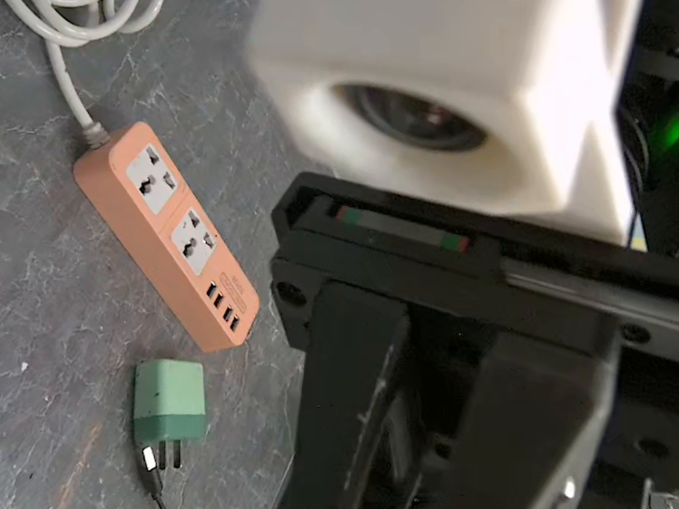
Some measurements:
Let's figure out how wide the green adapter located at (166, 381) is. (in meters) 0.043 meters
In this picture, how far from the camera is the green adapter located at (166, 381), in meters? 0.376 meters
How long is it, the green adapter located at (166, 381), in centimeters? 6.7 centimeters
